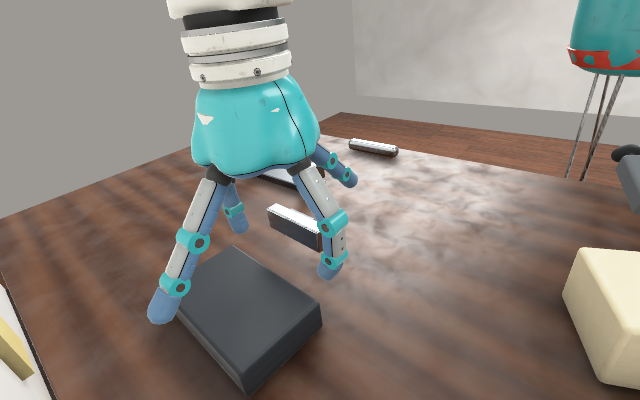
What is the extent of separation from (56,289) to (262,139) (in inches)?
13.37

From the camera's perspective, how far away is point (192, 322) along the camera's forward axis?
0.861ft

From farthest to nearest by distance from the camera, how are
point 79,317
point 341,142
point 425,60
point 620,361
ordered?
point 425,60 > point 341,142 > point 79,317 > point 620,361

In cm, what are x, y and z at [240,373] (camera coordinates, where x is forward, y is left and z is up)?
(22.1, 5.4, -11.7)

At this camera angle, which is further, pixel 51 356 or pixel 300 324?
pixel 51 356

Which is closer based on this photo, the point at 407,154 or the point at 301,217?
the point at 301,217

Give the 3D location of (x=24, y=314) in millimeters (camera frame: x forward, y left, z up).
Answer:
(331, 300, -116)

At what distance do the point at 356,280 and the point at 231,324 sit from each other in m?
0.13

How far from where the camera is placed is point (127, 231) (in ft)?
1.47

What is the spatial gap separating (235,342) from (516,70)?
3895 mm

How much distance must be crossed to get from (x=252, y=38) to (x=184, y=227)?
0.11 meters

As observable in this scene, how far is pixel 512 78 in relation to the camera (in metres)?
3.31

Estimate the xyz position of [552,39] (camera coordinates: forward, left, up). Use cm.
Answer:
(297.7, -211.9, 146.2)

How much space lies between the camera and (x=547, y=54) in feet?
10.00

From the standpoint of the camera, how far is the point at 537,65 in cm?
313.4

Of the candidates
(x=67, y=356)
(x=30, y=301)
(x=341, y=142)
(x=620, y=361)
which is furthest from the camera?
(x=341, y=142)

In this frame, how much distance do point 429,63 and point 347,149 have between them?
3.69 metres

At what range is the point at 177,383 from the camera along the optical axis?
25.0 cm

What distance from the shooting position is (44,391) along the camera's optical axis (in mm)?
1060

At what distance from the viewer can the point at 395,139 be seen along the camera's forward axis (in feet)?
9.84

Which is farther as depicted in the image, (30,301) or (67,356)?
(30,301)

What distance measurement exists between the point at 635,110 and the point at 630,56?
11.048 ft

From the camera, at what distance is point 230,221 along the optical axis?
0.29 meters
